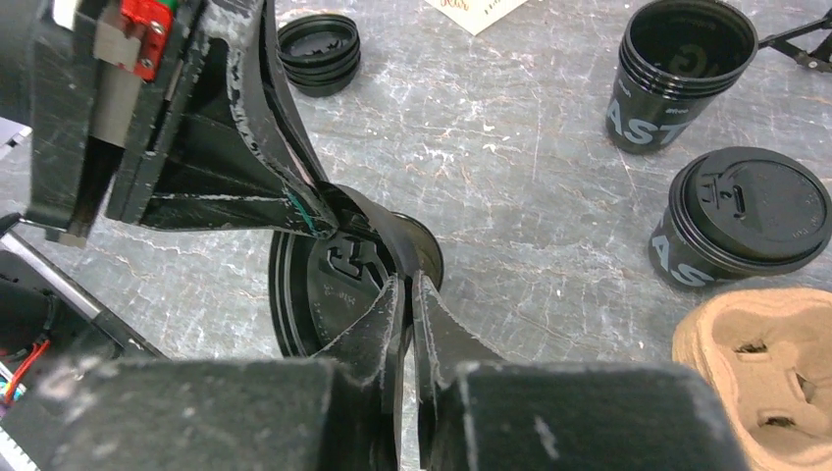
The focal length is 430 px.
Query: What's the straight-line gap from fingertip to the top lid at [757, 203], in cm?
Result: Roughly 24.6 cm.
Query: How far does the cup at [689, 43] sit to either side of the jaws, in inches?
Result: Something like 9.0 in to the right.
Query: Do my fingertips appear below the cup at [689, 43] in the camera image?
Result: Yes.
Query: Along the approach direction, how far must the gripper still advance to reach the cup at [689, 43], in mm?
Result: 263 mm along the approach axis.
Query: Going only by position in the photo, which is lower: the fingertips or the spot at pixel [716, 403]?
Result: The spot at pixel [716, 403] is lower in the photo.
